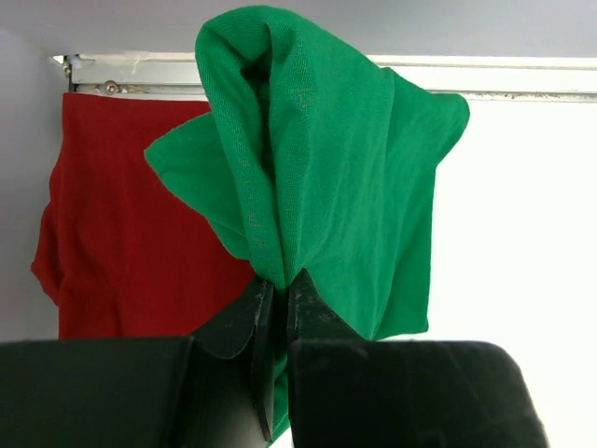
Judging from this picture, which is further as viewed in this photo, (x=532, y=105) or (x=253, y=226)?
(x=532, y=105)

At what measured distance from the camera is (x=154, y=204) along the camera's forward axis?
29.0 centimetres

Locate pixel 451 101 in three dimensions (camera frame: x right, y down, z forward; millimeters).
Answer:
(96, -81, 230)

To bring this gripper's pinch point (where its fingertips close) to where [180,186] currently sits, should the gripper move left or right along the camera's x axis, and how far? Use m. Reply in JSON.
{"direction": "left", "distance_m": 0.041}

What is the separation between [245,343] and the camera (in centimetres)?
6.9

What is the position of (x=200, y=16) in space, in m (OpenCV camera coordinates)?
(-0.071, -0.149, 0.254)

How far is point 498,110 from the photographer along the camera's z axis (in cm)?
30.8

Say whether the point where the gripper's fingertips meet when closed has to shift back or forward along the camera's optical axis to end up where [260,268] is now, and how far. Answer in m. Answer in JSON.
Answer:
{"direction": "back", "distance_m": 0.032}

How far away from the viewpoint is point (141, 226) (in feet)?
0.950

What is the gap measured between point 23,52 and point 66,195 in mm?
127

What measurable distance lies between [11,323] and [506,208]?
42.0cm

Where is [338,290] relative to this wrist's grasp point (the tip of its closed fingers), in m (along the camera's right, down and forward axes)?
(0.023, 0.013, 0.022)

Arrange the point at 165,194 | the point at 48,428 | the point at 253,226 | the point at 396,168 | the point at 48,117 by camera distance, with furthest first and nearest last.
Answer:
the point at 48,117, the point at 165,194, the point at 396,168, the point at 253,226, the point at 48,428

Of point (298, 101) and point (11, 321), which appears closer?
point (298, 101)

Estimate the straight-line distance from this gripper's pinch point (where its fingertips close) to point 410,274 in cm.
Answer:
11.2

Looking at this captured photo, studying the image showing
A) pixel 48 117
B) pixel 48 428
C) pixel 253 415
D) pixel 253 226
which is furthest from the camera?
pixel 48 117

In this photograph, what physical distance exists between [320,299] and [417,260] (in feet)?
0.480

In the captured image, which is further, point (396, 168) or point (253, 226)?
point (396, 168)

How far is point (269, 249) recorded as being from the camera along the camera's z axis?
4.60 inches

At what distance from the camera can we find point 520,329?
31.1 centimetres

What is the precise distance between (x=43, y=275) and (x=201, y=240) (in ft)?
0.401

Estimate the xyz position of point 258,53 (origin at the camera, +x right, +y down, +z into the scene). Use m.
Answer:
(-0.013, -0.056, 0.116)

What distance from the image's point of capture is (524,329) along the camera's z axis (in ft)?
1.022

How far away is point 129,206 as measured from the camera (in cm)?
29.0

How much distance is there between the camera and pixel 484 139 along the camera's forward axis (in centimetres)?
30.8

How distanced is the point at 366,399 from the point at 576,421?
395 millimetres

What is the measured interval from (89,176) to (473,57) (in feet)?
1.084
